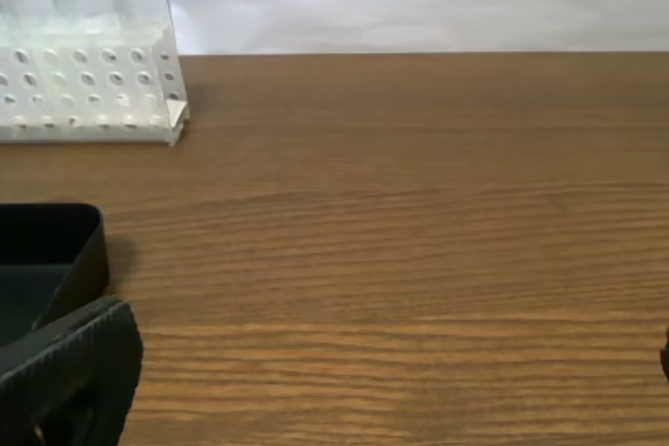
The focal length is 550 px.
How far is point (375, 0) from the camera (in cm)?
59.1
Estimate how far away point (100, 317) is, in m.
0.087
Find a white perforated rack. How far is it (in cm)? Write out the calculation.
Location: (49, 82)
Opposite edges: (48, 20), (49, 140)
Apparent size = sqrt((49 - 48)^2 + (140 - 20)^2) = 120 px
Real size: about 9.6 cm
Distance = focal length * real size / apparent size = 550 * 9.6 / 120 = 44.0 cm
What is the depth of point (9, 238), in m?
0.321
